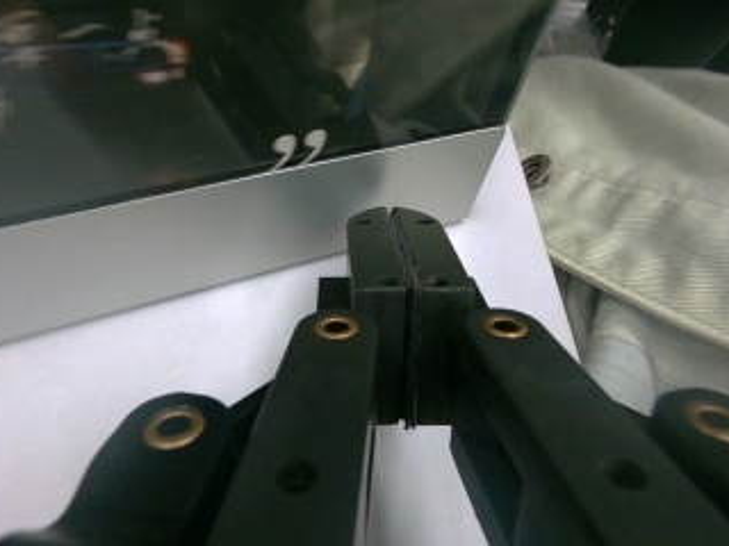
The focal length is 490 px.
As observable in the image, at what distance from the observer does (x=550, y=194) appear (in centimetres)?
18.8

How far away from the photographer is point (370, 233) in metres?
0.099

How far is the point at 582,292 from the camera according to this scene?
174mm

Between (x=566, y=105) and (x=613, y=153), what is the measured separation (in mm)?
35

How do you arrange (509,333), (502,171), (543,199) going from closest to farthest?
(509,333), (502,171), (543,199)

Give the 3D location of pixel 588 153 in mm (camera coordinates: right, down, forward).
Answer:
(87, -46, 192)

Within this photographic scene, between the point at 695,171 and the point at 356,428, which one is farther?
the point at 695,171

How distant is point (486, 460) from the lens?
0.240ft

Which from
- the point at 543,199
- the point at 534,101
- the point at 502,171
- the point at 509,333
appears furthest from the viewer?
the point at 534,101

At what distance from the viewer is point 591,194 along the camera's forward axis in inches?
7.16

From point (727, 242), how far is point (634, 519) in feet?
0.449

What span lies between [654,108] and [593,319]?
0.084 m

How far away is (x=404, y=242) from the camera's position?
95 millimetres

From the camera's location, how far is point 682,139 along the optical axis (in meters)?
0.172

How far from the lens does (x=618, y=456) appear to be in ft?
0.171

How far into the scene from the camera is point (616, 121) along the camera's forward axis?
0.631 feet

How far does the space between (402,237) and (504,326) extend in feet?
0.092

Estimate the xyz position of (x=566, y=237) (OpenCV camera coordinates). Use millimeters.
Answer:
(72, -13, 178)

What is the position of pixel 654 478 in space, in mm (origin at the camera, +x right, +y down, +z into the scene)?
(29, 21, 49)

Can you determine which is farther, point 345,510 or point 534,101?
point 534,101

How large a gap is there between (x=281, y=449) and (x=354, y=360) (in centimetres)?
1.8

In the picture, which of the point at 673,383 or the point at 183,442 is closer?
the point at 183,442

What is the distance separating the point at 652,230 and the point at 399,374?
12.2 centimetres
